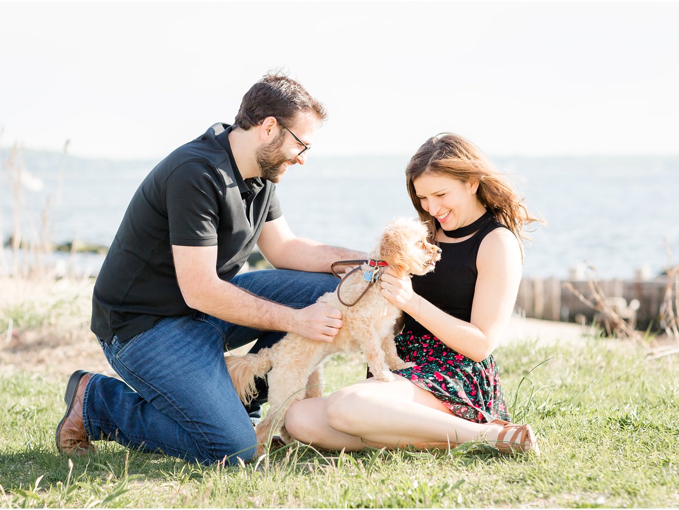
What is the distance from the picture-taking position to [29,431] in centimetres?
398

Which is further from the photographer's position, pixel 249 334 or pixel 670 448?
pixel 249 334

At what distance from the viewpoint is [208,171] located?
339cm

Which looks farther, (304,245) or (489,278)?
(304,245)

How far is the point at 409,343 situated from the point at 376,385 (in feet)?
1.66

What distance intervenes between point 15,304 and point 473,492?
22.2ft

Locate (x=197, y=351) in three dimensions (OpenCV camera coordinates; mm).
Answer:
(-838, 569, 3536)

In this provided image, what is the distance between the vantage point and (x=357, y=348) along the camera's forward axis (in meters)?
3.70

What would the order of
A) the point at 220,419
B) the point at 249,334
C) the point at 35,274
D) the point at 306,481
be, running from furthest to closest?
the point at 35,274 > the point at 249,334 > the point at 220,419 > the point at 306,481

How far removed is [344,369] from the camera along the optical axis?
5.69m

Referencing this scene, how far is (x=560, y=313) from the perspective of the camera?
34.4ft

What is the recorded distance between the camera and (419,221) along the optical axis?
11.9 feet

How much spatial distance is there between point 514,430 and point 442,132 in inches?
69.1

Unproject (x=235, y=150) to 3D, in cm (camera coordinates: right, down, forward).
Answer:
(-63, -63, 364)

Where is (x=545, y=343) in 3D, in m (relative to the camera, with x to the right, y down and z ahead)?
(2.11, 0.91, 6.16)

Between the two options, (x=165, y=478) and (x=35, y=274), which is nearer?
(x=165, y=478)

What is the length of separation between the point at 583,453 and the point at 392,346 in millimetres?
1178

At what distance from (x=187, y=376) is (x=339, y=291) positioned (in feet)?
3.28

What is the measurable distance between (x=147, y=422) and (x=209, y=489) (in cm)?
98

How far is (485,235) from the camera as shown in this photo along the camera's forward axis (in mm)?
3455

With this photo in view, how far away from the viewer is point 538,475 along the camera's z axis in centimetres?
286

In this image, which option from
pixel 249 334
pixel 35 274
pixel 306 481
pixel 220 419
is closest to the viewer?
pixel 306 481

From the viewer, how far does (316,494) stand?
2.74 metres
